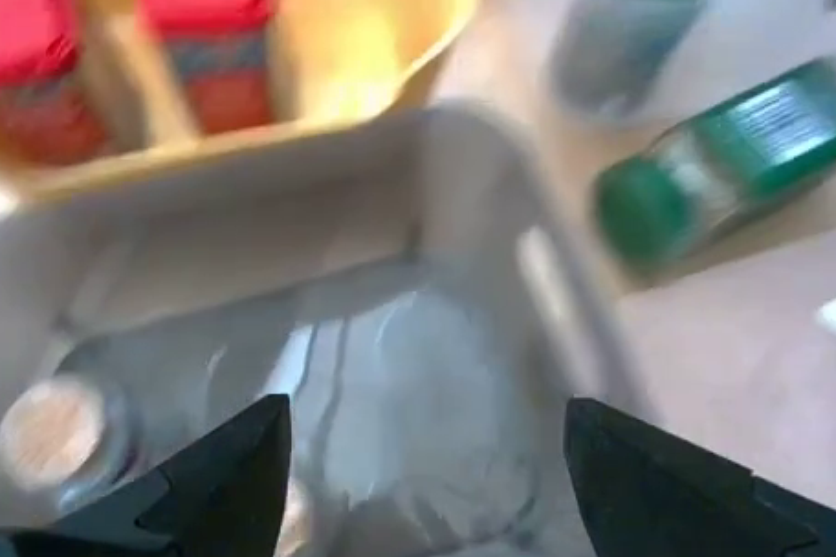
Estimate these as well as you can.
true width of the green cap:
3.4cm
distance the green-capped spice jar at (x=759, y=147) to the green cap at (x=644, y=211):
5.0cm
